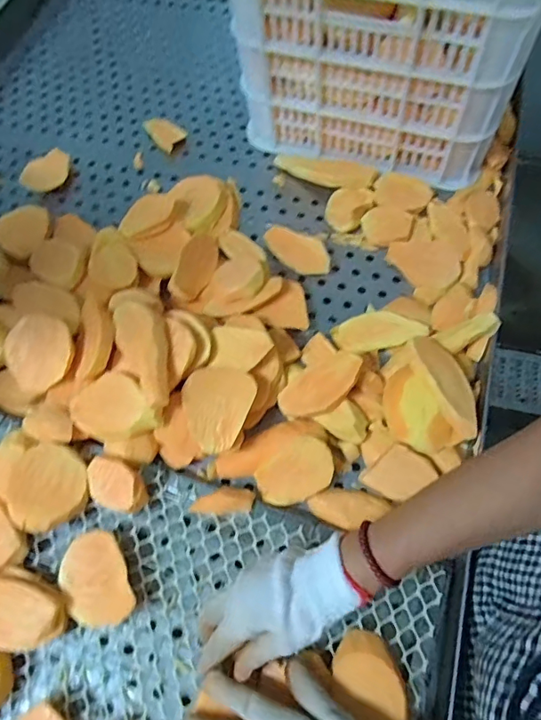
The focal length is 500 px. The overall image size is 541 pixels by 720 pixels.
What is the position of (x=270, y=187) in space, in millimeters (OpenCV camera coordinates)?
(1, -248, 734)

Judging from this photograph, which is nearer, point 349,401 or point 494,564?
point 494,564

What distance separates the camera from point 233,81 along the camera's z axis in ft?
2.68

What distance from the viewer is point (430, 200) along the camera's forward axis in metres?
0.69

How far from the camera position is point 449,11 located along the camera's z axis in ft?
1.66

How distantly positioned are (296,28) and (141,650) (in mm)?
678

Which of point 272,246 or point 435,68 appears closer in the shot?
point 435,68

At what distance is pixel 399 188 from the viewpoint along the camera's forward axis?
68.3cm

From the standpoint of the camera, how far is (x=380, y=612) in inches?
18.01

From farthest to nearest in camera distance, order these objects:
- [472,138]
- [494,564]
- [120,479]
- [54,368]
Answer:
[472,138] → [54,368] → [120,479] → [494,564]

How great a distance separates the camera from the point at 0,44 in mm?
925

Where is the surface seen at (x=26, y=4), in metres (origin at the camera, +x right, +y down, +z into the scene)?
(-0.447, -0.649, 0.954)

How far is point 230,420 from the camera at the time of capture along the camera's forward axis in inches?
20.61

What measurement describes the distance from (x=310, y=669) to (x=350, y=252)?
0.49 metres

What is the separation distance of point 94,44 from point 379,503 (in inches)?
35.77

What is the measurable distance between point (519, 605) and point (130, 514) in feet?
1.21

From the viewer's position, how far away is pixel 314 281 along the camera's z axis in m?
0.66

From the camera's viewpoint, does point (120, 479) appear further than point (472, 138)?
No

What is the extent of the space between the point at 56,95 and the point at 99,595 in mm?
781

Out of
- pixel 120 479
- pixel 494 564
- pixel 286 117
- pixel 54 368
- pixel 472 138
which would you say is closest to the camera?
pixel 494 564

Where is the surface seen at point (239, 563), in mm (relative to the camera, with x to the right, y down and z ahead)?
(-30, 204, 491)

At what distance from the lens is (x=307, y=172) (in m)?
0.72

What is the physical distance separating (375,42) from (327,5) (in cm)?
6.5
